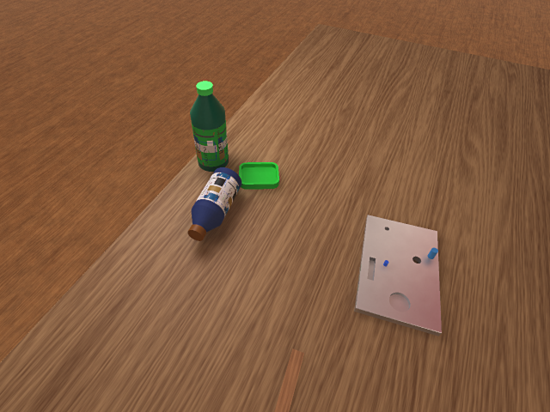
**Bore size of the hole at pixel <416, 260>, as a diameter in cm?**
1.4

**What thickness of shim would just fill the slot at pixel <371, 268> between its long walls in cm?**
1.0

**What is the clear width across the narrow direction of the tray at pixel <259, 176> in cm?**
5.6

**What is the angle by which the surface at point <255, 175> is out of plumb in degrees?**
90

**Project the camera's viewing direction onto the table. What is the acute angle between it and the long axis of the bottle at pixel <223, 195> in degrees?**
15

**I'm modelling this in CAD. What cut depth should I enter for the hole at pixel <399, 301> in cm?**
0.6

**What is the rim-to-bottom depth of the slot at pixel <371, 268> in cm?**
0.9

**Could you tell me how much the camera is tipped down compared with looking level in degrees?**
50

